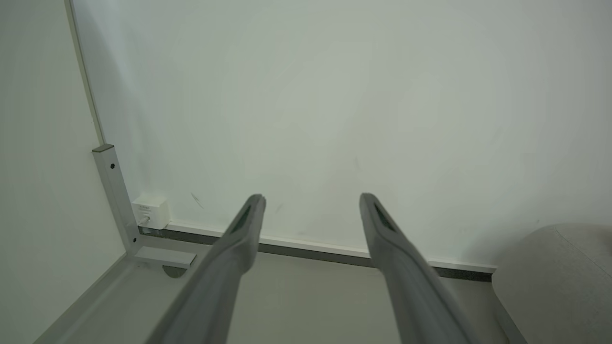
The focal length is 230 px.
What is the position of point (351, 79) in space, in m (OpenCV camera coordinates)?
(0.103, -0.239, 0.537)

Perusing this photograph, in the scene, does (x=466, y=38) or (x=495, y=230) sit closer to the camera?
(x=466, y=38)

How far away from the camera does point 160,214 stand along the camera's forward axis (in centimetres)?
71.1

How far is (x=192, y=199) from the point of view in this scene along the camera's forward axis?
2.368 ft

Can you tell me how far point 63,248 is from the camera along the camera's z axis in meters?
0.447

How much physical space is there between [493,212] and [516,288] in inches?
8.19

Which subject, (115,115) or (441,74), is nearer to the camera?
(441,74)

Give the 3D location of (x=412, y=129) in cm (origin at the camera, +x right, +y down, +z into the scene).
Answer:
(26.3, -13.2, 57.3)

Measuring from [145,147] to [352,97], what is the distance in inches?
23.29

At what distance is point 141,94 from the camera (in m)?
0.592

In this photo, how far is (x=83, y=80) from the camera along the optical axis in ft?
1.469

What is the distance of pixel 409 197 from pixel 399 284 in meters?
0.642

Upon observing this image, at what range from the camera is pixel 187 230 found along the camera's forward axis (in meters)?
0.759

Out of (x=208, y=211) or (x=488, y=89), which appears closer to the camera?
(x=488, y=89)

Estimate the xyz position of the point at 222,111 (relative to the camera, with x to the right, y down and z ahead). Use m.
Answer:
(-0.215, -0.183, 0.594)

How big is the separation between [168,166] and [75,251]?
0.970ft

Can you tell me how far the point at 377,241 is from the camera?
85mm

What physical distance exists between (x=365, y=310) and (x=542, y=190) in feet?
1.929

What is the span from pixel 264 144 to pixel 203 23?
305 millimetres

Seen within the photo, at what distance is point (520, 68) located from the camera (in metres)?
0.492

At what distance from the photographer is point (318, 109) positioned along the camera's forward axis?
57.3 centimetres
